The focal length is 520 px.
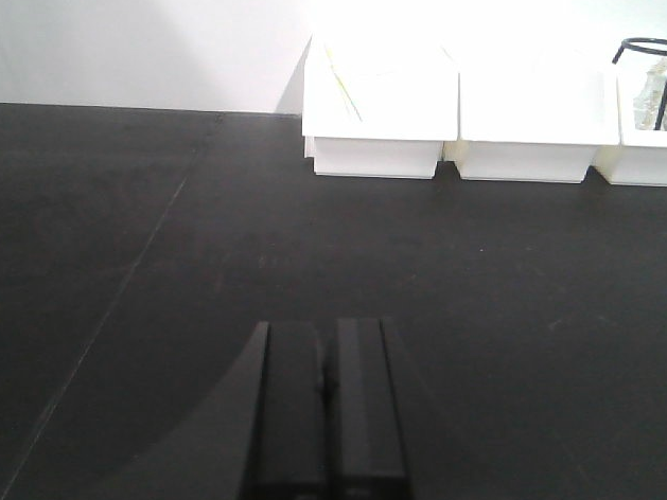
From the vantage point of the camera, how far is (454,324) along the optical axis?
1.202 ft

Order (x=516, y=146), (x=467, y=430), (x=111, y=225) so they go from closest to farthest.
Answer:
(x=467, y=430) < (x=111, y=225) < (x=516, y=146)

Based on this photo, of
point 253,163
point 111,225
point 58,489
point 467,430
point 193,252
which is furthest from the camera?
point 253,163

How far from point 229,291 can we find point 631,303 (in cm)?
29.7

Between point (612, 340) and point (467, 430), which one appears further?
point (612, 340)

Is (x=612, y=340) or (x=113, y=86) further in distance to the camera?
(x=113, y=86)

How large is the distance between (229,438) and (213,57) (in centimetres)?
70.6

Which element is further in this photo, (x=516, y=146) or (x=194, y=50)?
(x=194, y=50)

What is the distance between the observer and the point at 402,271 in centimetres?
41.5

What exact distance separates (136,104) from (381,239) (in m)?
0.474

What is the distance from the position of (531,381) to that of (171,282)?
257mm

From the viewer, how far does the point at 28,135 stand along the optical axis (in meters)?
0.632

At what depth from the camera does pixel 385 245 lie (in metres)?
0.446

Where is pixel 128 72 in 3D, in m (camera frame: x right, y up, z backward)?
(-0.283, 0.246, -0.716)

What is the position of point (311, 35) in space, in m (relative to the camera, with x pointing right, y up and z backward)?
(-0.029, 0.283, -0.682)

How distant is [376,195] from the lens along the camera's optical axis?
1.714ft

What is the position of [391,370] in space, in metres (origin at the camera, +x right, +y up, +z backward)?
(0.010, -0.021, -0.095)

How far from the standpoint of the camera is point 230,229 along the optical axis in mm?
460

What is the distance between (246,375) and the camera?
3.61 inches

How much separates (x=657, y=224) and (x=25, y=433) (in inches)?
20.84

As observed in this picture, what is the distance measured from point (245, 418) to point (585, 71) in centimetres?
57.6

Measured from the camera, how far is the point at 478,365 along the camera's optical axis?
335 millimetres

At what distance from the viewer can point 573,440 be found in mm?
293
